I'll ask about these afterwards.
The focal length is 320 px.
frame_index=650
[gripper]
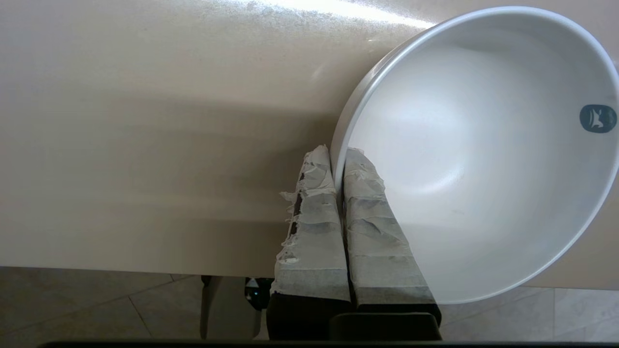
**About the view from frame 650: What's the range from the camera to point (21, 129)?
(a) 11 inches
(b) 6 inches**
b

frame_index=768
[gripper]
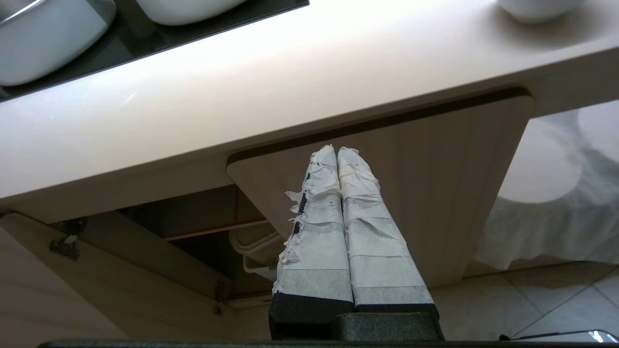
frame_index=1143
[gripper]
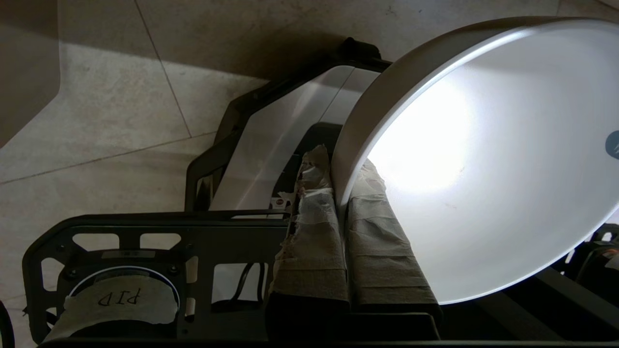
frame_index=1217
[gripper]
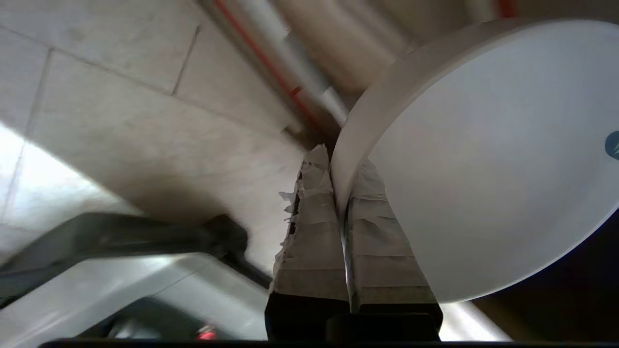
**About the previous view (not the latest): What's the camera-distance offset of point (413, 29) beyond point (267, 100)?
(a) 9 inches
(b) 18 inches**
a

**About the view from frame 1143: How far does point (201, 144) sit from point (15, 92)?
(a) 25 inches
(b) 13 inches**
b

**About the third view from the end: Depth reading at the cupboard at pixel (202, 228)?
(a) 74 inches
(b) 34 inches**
b

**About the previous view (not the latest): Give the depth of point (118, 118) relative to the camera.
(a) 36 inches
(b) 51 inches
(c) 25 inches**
c

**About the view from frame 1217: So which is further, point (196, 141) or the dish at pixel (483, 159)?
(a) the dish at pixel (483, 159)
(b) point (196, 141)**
b

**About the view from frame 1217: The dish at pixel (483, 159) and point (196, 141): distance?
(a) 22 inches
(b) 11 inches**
a

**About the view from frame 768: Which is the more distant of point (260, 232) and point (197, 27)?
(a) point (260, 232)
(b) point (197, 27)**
a

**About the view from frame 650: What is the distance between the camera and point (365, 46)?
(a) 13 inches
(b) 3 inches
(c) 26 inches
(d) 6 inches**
d

